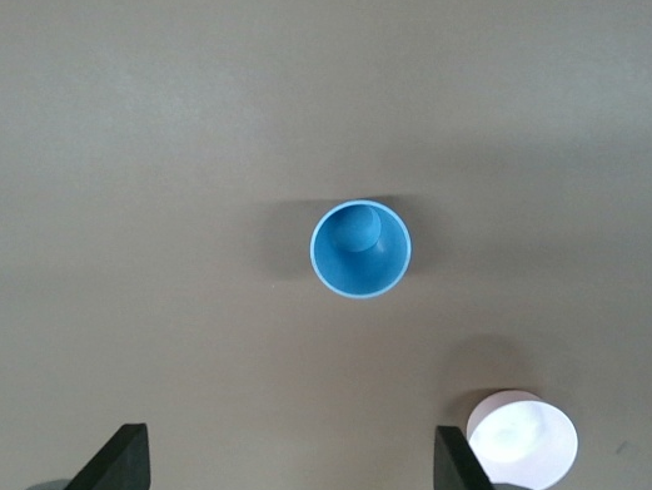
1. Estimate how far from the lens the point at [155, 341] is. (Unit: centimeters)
approx. 53.0 cm
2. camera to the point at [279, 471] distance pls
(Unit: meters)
approx. 0.567 m
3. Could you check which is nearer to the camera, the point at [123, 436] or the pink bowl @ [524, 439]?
the point at [123, 436]
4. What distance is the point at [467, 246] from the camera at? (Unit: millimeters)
approx. 505 mm
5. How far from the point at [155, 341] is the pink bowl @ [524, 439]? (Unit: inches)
approx. 17.2 in
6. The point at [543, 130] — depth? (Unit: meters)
approx. 0.480 m
